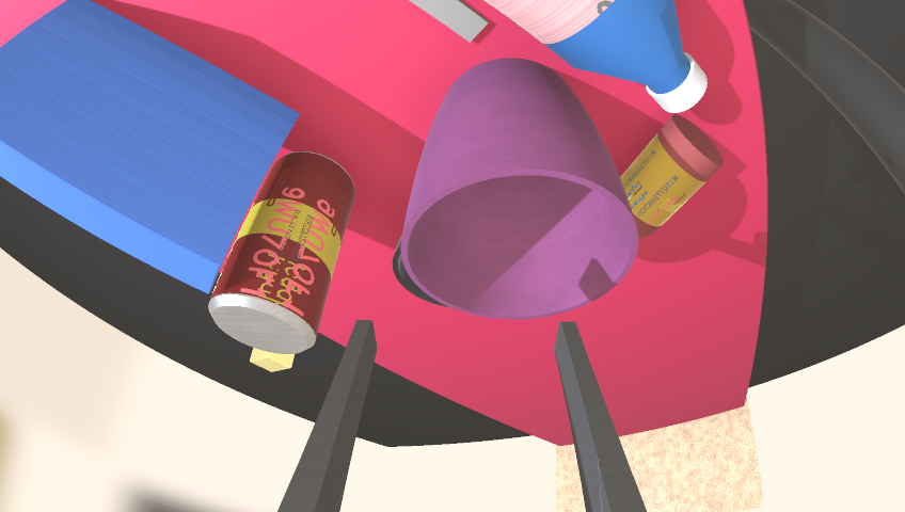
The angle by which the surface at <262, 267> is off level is 90°.
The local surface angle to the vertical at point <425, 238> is 2°.
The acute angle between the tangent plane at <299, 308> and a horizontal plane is 90°.
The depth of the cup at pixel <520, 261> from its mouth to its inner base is 10.4 cm.
